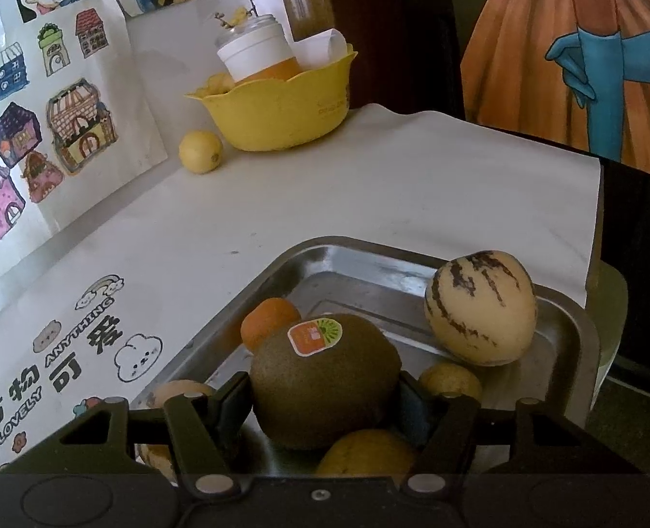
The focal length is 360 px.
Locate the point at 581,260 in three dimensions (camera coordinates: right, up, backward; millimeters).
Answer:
(178, 6, -205)

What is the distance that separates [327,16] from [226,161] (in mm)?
249

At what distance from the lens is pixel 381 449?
9.4cm

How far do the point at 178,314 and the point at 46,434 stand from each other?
13.8 cm

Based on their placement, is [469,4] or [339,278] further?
[469,4]

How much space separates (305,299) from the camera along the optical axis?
227 millimetres

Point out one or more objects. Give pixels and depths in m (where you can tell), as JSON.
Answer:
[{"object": "orange", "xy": [266, 322]}, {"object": "lemon", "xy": [200, 151], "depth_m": 0.407}, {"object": "steel tray", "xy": [317, 260], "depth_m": 0.245}, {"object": "printed white cloth", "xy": [268, 201], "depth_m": 0.338}, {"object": "striped melon", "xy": [482, 312], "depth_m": 0.137}, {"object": "brown kiwi", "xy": [325, 385], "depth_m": 0.111}]

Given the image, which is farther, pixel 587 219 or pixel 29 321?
pixel 29 321

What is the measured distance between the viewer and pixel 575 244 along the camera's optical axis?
0.217 m

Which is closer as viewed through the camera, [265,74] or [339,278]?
[339,278]

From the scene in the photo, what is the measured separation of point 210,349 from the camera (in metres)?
0.201

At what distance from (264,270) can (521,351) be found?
0.166 meters

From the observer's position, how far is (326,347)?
0.119 meters

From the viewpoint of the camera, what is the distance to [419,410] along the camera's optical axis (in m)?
0.096

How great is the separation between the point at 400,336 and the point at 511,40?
0.556m

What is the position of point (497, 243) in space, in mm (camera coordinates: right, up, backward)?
(120, 16, -234)

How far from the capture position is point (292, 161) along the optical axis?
15.58 inches

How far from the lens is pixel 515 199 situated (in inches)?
10.54
